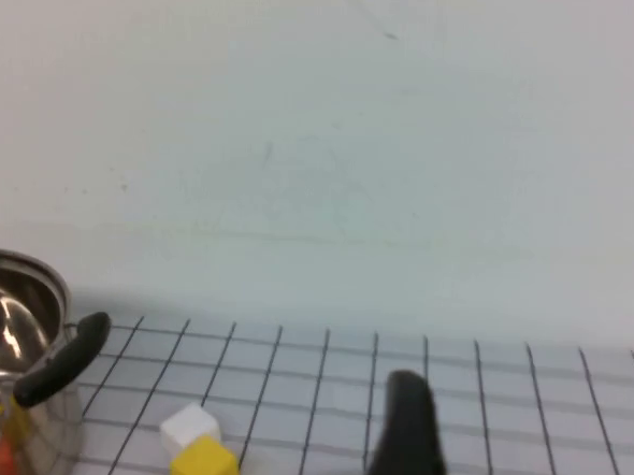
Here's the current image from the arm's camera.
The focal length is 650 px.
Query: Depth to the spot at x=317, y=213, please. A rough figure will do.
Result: 61 centimetres.
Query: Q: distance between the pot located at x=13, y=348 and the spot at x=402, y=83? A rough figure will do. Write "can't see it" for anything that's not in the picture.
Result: 40 centimetres.
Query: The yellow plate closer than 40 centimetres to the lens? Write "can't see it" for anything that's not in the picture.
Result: can't see it
